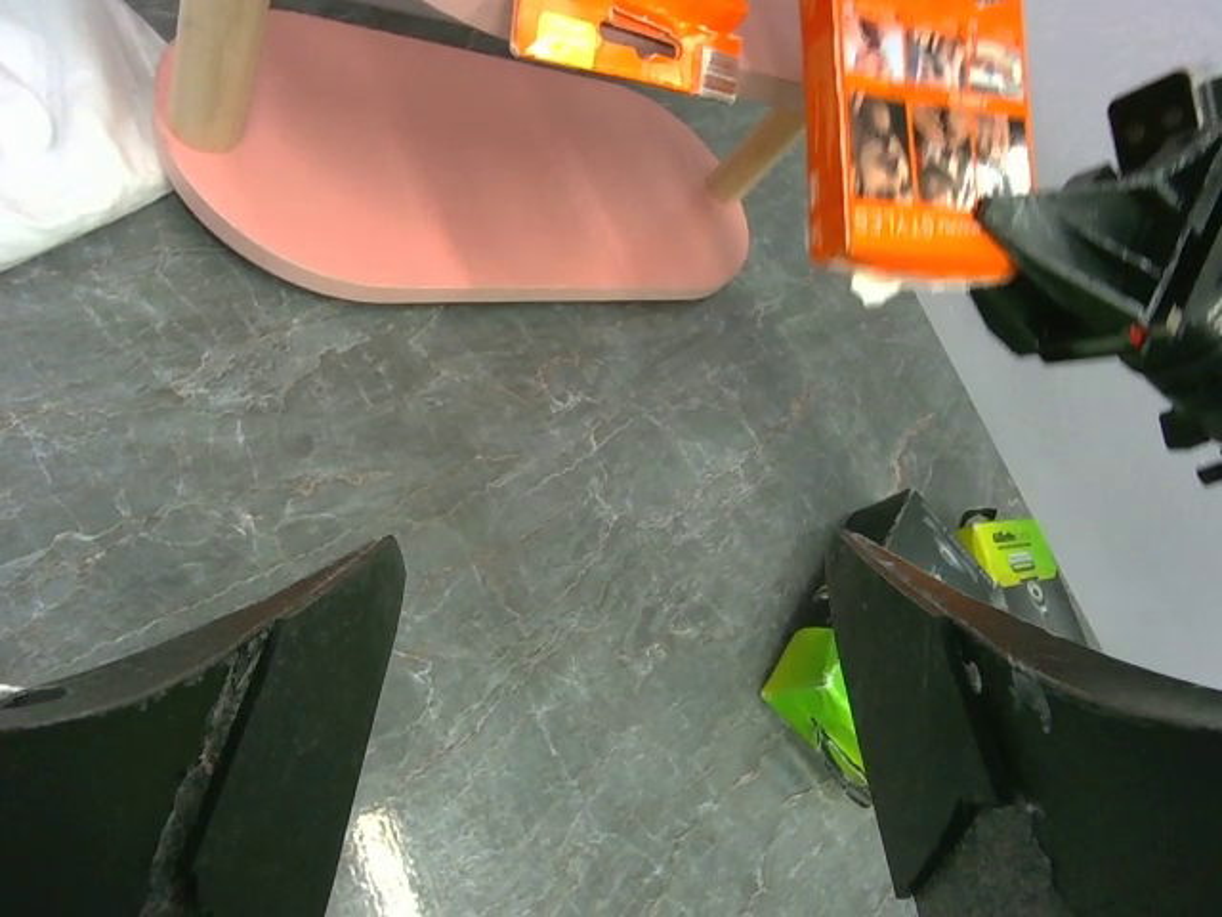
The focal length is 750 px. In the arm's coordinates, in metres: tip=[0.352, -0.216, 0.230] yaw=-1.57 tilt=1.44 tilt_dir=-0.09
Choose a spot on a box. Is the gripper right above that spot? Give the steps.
Box: pixel (919, 113)
Where the gripper would land: (341, 735)
Error right in the picture ≈ 0.120 m
Error up in the picture ≈ 0.199 m
Picture right, in the arm's axes = (cos(yaw), sin(yaw)) = (cos(-1.57), sin(-1.57)) = (0.001, -1.000)
Picture up, in the arm's axes = (-sin(yaw), cos(yaw)) = (1.000, 0.001)
Move = error right * picture right + error up * picture up = 0.120 * (0.001, -1.000) + 0.199 * (1.000, 0.001) = (0.199, -0.120) m
Goal = tip + move = (0.352, -0.216) + (0.199, -0.120) = (0.551, -0.336) m
Distance to move = sqrt(0.199^2 + (-0.120)^2) = 0.232 m
Lined up (within 0.02 m)? 0.232 >= 0.02, so no
